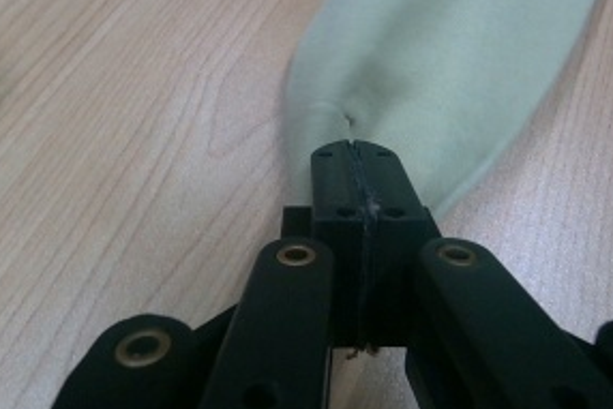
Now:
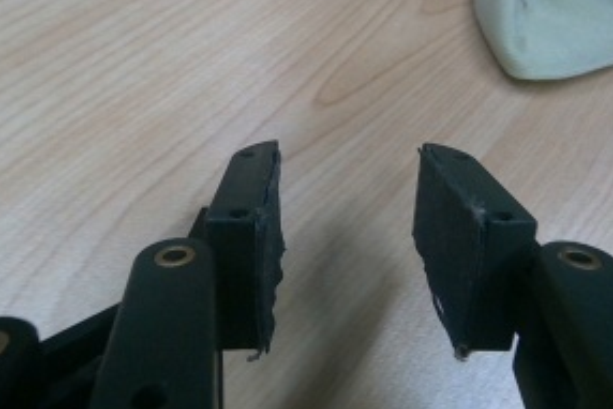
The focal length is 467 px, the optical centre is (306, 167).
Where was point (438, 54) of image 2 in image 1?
[240, 220]
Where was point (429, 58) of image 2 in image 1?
[228, 232]
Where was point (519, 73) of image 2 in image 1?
hidden
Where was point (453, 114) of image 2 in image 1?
hidden
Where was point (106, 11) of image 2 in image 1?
out of view
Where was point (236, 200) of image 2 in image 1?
on the gripper
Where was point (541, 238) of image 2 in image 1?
on the gripper
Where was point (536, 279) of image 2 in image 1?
on the gripper
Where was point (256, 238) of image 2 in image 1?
on the gripper
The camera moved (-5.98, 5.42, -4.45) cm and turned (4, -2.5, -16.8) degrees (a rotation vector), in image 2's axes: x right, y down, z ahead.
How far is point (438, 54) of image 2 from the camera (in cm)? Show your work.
Match in image 1: (240, 220)
Lens distortion: small
Corrected for the turn = (240, 220) rotated by (-4, 2.5, 16.8) degrees = (243, 234)
Shift in x = 243 - 438 = -195 px
Pixels from centre = 243 - 306 = -63 px
Depth = (focal length · move right - pixels from centre · move ahead) / shift = (467 · (-5.98) - (-63) · (-4.45)) / (-195) = (-2792.66 - 280.35) / (-195) = -3073.01 / (-195) = 15.8 cm
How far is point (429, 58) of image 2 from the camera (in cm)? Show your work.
Match in image 1: (228, 232)
Lens distortion: small
Corrected for the turn = (228, 232) rotated by (-4, 2.5, 16.8) degrees = (228, 242)
Shift in x = 228 - 429 = -201 px
Pixels from centre = 228 - 306 = -78 px
Depth = (focal length · move right - pixels from centre · move ahead) / shift = (467 · (-5.98) - (-78) · (-4.45)) / (-201) = (-2792.66 - 347.1) / (-201) = -3139.76 / (-201) = 15.6 cm
